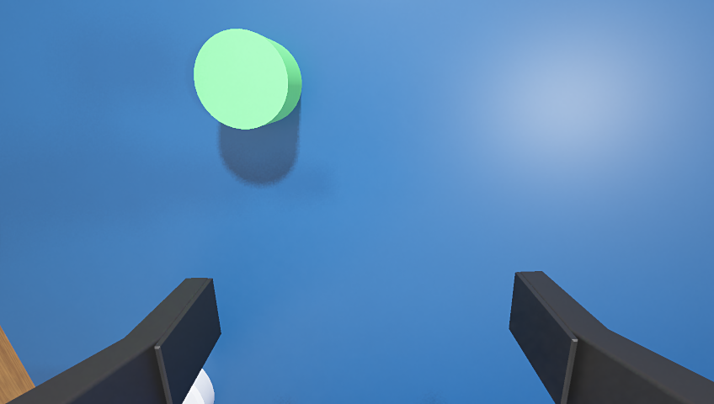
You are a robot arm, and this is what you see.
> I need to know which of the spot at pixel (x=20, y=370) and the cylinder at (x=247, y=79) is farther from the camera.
The spot at pixel (x=20, y=370), by depth.
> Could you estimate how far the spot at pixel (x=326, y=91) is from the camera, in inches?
I'd say 9.7in.
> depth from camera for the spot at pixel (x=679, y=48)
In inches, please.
Roughly 9.0in from the viewpoint.
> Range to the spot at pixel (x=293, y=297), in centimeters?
Close to 29.3cm.
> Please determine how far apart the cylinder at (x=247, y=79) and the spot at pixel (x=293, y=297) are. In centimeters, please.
It comes to 16.8cm.
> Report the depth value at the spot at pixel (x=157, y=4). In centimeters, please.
About 23.6cm.
